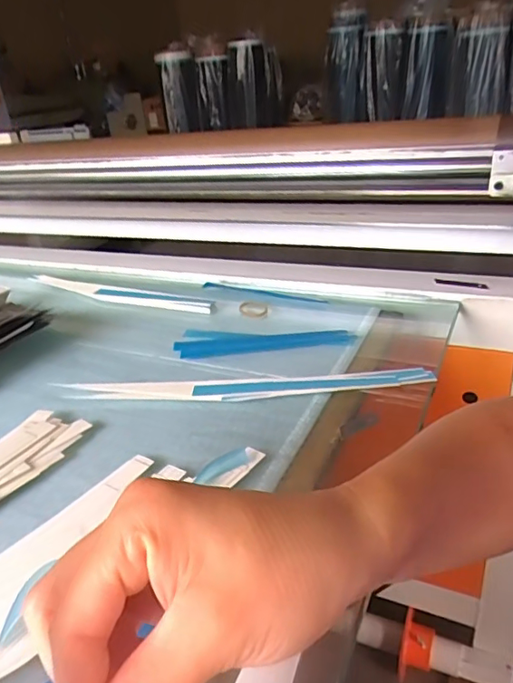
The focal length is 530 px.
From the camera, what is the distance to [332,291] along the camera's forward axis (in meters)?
0.790

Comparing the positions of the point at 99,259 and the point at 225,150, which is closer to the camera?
the point at 225,150

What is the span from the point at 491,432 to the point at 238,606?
0.593 feet

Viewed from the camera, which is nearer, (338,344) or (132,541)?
(132,541)

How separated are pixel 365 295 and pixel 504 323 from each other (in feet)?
0.624

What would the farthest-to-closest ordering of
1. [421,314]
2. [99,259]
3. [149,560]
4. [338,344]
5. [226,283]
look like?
[99,259] → [226,283] → [421,314] → [338,344] → [149,560]

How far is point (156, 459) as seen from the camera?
0.473m

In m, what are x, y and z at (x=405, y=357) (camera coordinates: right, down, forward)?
(0.223, 0.024, 0.790)

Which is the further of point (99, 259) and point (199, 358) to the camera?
point (99, 259)

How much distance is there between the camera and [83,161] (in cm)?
94.1

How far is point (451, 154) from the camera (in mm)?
695

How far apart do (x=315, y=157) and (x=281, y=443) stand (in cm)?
46.7

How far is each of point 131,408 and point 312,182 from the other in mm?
422

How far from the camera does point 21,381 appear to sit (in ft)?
2.027

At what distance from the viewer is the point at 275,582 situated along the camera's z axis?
0.574ft

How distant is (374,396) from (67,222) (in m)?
0.790

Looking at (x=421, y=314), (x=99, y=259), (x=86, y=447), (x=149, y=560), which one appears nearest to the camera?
(x=149, y=560)

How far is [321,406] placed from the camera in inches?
20.63

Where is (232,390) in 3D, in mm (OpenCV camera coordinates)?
(-25, 52, 561)

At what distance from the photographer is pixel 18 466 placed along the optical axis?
46.4 cm

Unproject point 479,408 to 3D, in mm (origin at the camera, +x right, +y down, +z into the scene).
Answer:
(128, 38, 303)

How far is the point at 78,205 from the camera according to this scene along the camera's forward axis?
1.018 m

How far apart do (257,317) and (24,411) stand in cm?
33.4
